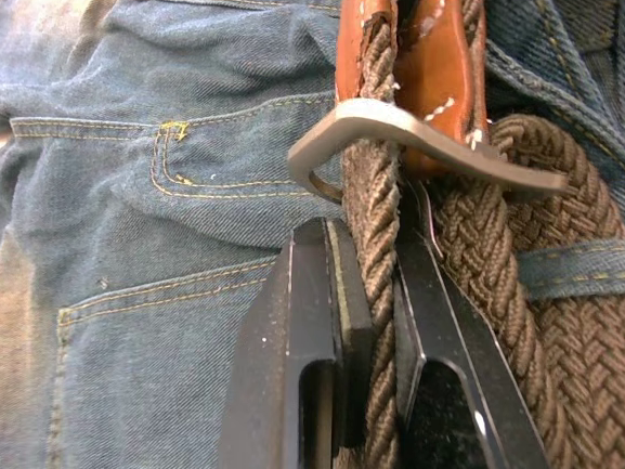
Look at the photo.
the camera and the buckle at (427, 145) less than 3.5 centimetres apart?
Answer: no
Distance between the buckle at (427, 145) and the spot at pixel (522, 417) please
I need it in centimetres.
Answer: roughly 4.0 centimetres
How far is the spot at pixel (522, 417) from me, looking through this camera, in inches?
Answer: roughly 2.1 inches
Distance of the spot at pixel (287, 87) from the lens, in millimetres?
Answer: roughly 177 millimetres
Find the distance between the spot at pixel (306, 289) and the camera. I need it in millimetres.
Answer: roughly 64 millimetres
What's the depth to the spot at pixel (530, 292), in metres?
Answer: roughly 0.081 metres
